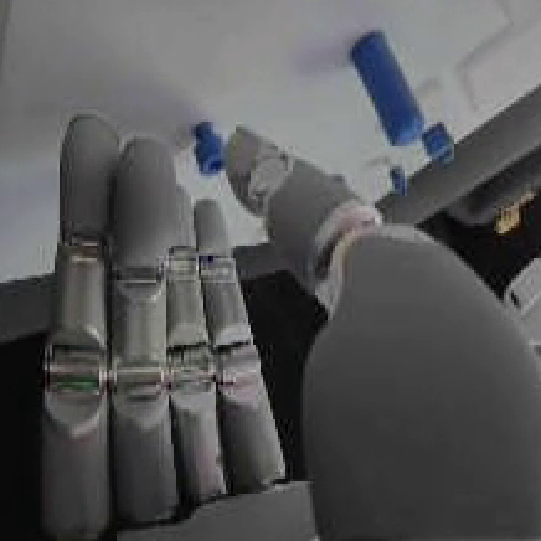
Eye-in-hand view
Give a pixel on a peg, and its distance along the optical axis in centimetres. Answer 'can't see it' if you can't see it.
(385, 88), 12 centimeters
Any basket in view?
No
